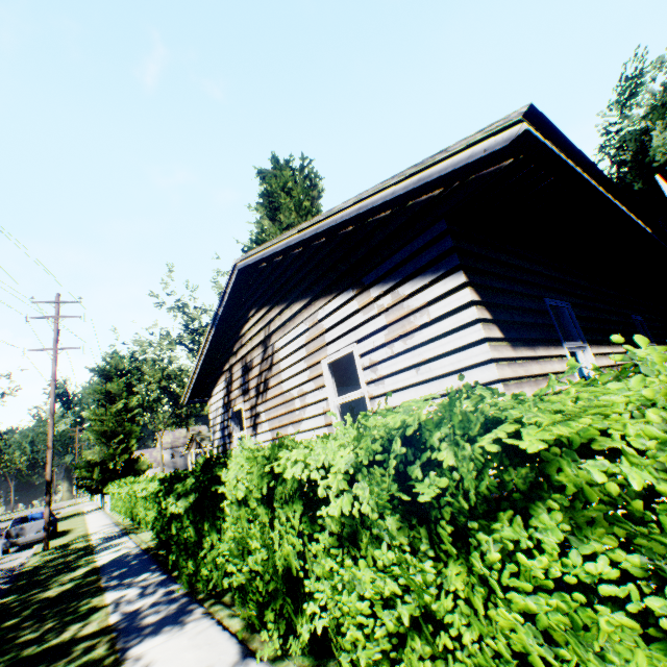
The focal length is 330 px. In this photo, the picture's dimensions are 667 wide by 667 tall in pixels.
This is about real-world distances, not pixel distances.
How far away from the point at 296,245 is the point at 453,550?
5.72 metres

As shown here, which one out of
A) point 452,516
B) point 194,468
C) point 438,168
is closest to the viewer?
point 452,516

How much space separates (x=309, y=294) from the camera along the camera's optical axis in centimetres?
658

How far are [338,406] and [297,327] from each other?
189 cm

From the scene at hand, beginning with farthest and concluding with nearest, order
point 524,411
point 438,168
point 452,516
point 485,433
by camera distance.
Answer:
point 438,168, point 452,516, point 485,433, point 524,411

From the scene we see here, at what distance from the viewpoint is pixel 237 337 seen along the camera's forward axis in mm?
9617

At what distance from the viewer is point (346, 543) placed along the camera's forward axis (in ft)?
9.60

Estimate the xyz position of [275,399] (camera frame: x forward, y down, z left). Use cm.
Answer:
(764, 152, 132)

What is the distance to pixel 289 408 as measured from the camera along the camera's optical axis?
7.13m

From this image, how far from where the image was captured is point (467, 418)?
2.02 m

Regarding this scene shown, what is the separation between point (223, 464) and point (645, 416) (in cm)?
556

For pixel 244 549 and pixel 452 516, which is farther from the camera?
pixel 244 549

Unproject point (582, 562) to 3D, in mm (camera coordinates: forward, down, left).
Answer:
(1622, 1113, -1209)

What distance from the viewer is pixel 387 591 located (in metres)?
2.28

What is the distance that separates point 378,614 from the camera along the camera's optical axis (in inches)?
96.5

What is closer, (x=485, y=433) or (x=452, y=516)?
(x=485, y=433)

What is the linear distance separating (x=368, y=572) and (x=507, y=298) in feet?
11.6

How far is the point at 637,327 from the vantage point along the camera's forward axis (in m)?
8.01

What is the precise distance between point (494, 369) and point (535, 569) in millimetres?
2299

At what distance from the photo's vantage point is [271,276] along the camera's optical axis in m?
7.92

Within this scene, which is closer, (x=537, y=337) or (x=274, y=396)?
(x=537, y=337)

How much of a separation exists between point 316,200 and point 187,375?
52482mm

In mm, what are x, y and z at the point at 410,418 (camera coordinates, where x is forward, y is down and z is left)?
(2096, 534, -481)
